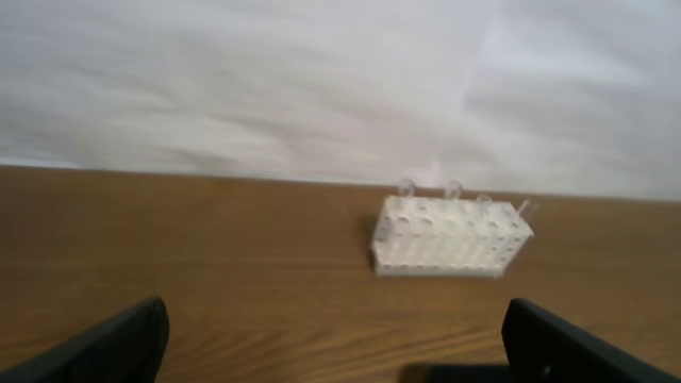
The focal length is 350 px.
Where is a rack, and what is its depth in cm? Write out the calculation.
Pixel: (452, 236)
Endpoints: (375, 230), (532, 232)
Apparent span = √((532 − 375)² + (232 − 230)²) = 157 px
Physical span ≈ 19.6 cm
Distance = focal length × physical span ÷ apparent span = 350 × 19.6 ÷ 157 = 43.7 cm
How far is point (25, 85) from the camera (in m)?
0.441
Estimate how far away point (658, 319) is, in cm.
46.1
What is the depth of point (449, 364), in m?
0.370
